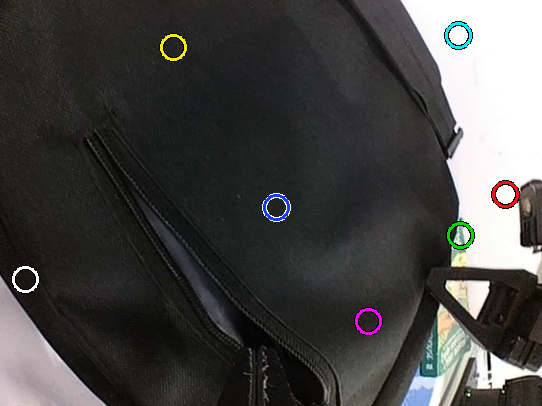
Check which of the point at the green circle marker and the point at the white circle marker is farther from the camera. the point at the green circle marker
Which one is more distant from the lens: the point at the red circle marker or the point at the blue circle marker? the point at the red circle marker
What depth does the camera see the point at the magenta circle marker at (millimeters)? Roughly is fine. ~188 millimeters
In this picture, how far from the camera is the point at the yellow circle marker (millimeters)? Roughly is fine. ~130 millimeters
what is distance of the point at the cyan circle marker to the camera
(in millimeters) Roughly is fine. ~488 millimeters
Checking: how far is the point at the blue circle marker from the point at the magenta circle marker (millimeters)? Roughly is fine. ~89 millimeters
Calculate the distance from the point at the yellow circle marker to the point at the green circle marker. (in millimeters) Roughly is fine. ~461 millimeters
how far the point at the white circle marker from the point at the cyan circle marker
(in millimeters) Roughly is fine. ~641 millimeters
